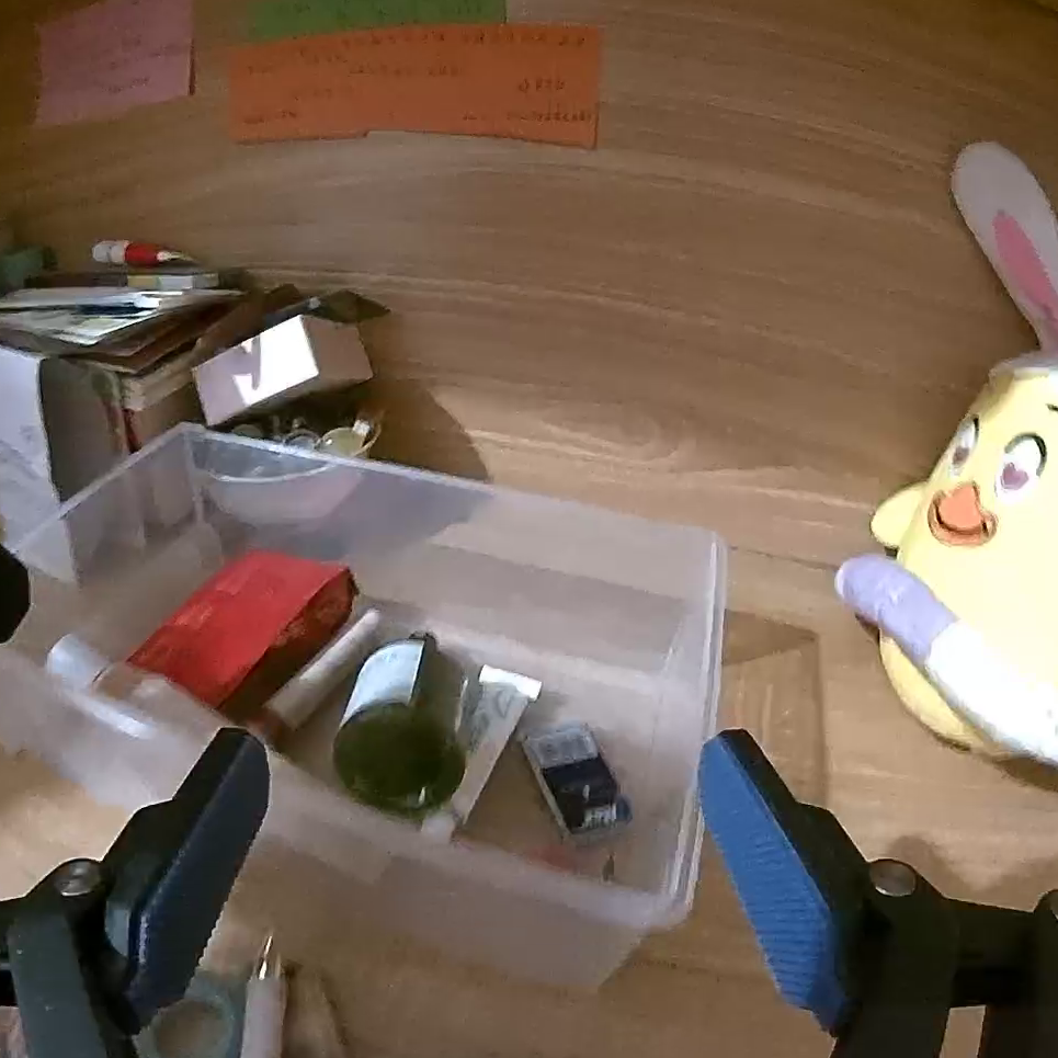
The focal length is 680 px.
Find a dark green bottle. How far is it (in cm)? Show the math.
Position in the image: (397, 742)
Edges: (348, 700), (460, 742)
Size in the image = √((460 - 348)² + (742 - 700)²) = 120 px
True size ≈ 3.8 cm
Distance from the camera = focal length × true size / size in the image = 680 × 3.8 / 120 = 21.5 cm
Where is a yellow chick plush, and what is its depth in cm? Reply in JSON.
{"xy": [1019, 599], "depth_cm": 19.3}
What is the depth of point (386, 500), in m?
0.291
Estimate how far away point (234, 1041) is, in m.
0.145
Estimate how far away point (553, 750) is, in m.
0.248
